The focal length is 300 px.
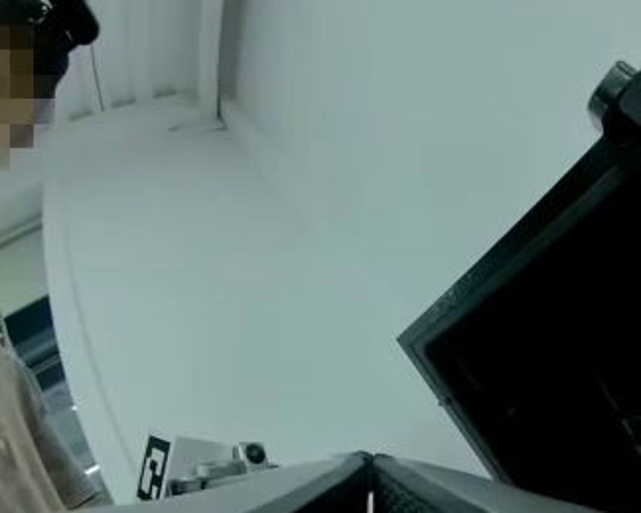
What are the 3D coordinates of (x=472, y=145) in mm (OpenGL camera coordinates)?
(306, 242, -562)

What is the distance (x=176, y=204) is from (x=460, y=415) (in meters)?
1.391

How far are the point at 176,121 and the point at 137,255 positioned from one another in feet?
2.992

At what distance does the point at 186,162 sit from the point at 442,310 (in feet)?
5.158

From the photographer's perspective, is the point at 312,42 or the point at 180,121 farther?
the point at 180,121

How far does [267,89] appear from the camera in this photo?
1272 mm

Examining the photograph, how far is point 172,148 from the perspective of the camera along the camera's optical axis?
156.5 centimetres

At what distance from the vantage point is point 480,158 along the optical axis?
55.5 cm

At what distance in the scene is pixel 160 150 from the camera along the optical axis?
154.3 centimetres

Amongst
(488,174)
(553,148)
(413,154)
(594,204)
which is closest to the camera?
(594,204)

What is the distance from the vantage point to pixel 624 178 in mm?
131

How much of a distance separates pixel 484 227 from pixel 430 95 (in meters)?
0.324

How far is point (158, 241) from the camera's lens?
1.211m

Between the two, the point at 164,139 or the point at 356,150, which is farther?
the point at 164,139

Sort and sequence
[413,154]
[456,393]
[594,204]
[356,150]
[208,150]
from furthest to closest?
[208,150] > [356,150] > [413,154] > [456,393] > [594,204]

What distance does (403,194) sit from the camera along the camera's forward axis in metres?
0.766

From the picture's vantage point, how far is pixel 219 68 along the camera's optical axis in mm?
1579

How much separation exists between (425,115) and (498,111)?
7.27 inches

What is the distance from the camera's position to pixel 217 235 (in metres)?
1.262

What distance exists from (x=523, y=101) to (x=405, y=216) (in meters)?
0.403

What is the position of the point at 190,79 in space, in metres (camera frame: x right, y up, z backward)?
(-0.779, 1.038, -1.642)

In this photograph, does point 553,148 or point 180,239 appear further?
point 180,239

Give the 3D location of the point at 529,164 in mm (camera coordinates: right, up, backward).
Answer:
(378, 185, -468)
